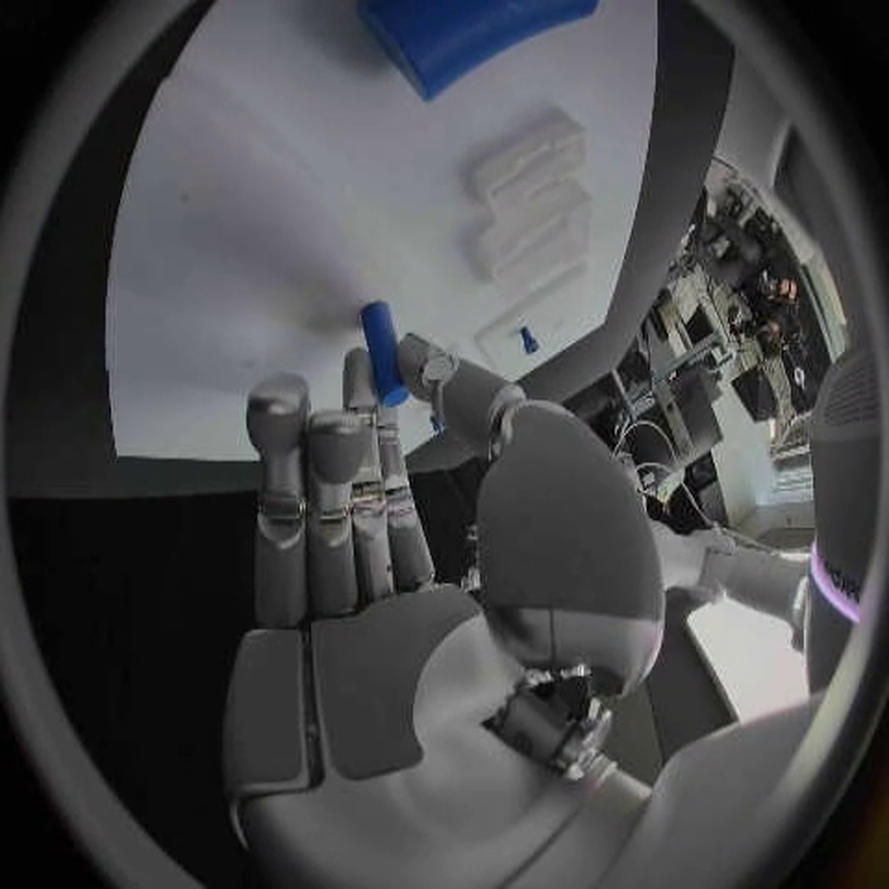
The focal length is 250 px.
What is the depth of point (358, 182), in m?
0.076
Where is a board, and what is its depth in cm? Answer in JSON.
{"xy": [260, 243], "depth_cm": 7.6}
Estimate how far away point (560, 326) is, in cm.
25.0
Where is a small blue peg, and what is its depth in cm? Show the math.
Pixel: (384, 350)
Endpoints: (372, 302), (396, 405)
Size in the image = sqrt((396 - 372)^2 + (405 - 302)^2) = 106 px
Physical size: about 4.8 cm
Depth = focal length * physical size / size in the image = 250 * 4.8 / 106 = 11.3 cm
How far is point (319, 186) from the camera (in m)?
0.070
